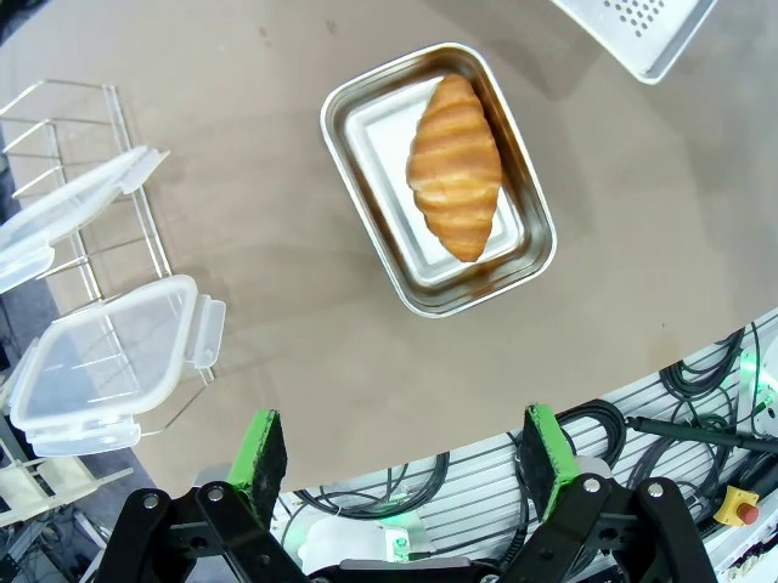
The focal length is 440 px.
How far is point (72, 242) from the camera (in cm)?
36.5
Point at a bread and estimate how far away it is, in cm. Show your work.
Position in the image: (455, 170)
Edges: (410, 158), (500, 176)
Span in pixels = sqrt((500 - 410)^2 + (176 - 158)^2) = 92 px
Physical span ≈ 6.9 cm
Depth = focal length * physical span / span in pixels = 440 * 6.9 / 92 = 33.0 cm
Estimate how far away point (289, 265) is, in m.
0.375
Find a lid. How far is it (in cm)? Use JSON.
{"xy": [55, 225], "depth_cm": 20.7}
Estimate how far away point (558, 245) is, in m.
0.369
